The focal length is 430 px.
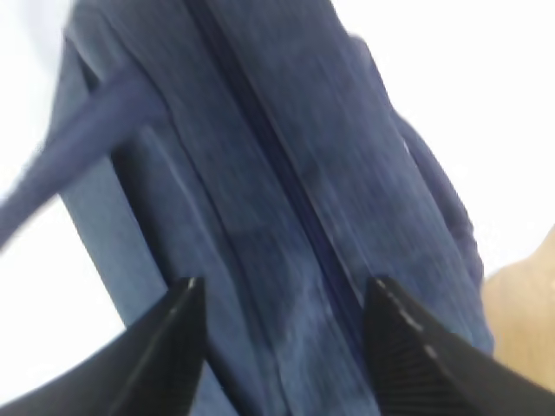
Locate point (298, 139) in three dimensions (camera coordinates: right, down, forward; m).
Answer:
(0.006, -0.016, 0.125)

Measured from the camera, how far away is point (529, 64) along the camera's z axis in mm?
398

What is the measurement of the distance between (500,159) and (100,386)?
0.401 metres

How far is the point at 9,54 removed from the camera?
11.84 inches

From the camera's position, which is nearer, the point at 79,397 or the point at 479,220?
the point at 79,397

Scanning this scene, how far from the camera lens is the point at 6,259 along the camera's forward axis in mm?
299

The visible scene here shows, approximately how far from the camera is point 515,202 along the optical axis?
390 millimetres

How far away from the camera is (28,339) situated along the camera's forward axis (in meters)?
0.303

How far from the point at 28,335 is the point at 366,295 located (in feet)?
0.933

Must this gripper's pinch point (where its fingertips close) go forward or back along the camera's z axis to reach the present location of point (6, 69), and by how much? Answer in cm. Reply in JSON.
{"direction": "forward", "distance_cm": 18.0}

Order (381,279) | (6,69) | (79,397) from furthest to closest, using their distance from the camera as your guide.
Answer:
(6,69) → (381,279) → (79,397)

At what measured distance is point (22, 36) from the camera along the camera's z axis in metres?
0.302

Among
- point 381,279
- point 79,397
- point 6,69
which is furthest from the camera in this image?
point 6,69

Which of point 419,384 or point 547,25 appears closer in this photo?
point 419,384

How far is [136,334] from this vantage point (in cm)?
8.5

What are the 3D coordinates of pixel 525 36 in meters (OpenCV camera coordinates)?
(0.228, -0.145, 0.396)

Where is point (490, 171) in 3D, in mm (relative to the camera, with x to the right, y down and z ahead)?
(191, -20, 386)

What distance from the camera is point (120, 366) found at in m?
0.074

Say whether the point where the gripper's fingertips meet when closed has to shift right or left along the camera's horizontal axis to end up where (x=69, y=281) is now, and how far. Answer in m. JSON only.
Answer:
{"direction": "left", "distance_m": 0.151}

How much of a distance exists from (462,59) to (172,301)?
36.4cm

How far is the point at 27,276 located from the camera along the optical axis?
0.991ft

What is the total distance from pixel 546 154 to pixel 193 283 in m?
0.405

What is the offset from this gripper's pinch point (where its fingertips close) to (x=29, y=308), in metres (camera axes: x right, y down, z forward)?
(-0.177, 0.049, 0.183)

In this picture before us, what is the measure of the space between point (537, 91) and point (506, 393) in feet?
1.349

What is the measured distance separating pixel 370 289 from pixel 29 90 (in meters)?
0.292

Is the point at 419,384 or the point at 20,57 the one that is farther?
the point at 20,57

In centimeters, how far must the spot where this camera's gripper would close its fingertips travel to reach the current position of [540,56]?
40.4
